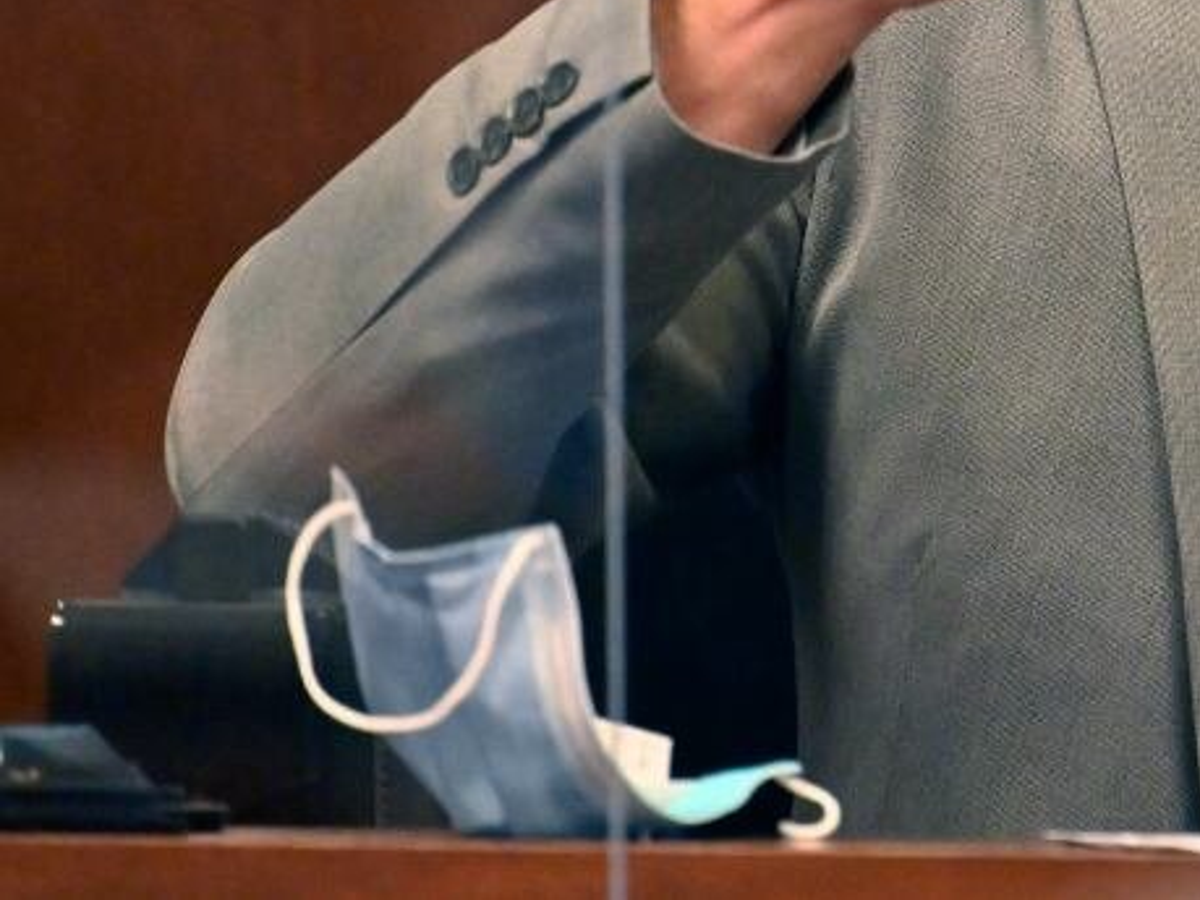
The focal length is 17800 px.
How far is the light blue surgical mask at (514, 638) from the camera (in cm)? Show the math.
Edges: (303, 524), (836, 832)
Actual size ≈ 15.4 cm
Apparent size = √((836 - 303)² + (832 - 524)²) = 616 px
Distance from the camera = focal length × actual size / apparent size = 17800 × 15.4 / 616 = 445.0 cm
